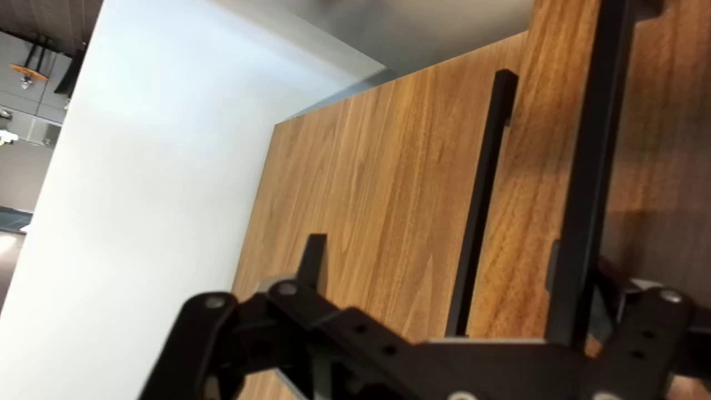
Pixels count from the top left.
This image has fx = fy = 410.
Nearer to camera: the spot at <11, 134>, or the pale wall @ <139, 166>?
the pale wall @ <139, 166>
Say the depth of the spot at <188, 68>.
71.7 cm
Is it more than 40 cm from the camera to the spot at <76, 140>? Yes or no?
yes
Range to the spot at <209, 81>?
73.1 cm
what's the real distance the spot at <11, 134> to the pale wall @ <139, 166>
631.9 cm
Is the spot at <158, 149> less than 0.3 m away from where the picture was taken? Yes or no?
no
